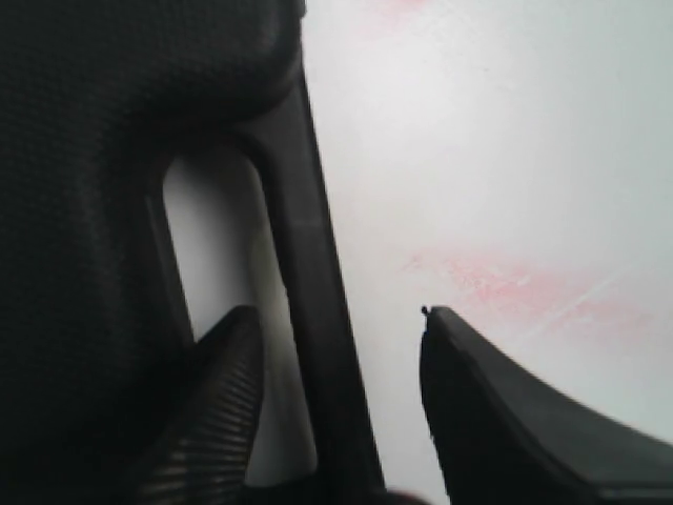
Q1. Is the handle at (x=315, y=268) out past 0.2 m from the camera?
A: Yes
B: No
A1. B

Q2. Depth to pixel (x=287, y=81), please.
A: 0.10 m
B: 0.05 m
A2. A

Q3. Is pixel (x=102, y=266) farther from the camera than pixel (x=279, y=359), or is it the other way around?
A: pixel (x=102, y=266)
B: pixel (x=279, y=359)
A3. B

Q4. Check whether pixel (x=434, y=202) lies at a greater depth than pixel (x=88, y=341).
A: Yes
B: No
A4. A

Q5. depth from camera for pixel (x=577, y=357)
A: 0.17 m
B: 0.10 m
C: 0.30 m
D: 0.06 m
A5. A

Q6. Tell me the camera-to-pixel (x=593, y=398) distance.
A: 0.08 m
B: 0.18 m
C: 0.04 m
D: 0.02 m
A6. B

